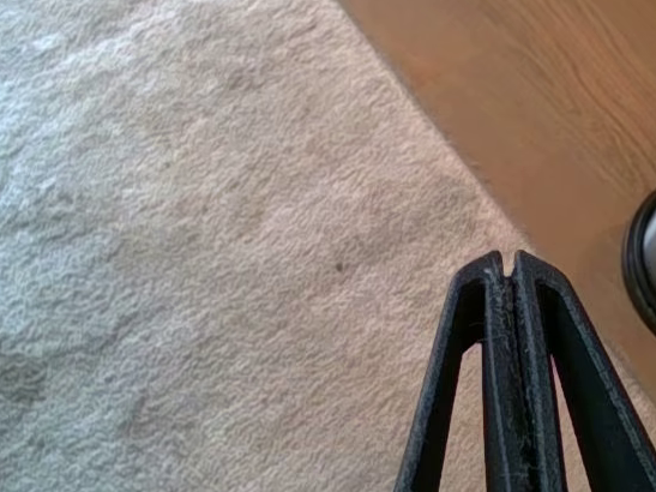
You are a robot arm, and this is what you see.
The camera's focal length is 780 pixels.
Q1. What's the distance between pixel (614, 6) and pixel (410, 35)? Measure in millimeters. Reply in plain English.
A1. Taking depth into account, pixel (614, 6) and pixel (410, 35) are 266 mm apart.

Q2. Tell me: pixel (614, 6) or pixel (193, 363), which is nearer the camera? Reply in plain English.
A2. Looking at pixel (614, 6) and pixel (193, 363), what sits nearer the lens is pixel (193, 363).

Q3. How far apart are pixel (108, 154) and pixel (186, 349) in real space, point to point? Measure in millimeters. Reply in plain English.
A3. Between pixel (108, 154) and pixel (186, 349), the distance is 258 mm.

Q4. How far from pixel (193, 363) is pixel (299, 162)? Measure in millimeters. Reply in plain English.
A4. distance from pixel (299, 162) to pixel (193, 363) is roughly 256 mm

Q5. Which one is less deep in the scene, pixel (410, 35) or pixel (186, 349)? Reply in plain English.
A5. Of pixel (410, 35) and pixel (186, 349), the one in front from the camera's view is pixel (186, 349).

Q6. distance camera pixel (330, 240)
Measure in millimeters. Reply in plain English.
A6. From the lens, pixel (330, 240) is about 858 mm away.

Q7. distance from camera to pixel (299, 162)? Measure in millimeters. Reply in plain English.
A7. Pixel (299, 162) has a depth from the camera of 908 mm.

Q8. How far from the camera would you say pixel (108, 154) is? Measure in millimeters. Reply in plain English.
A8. The distance from the camera to pixel (108, 154) comes out to 933 mm.

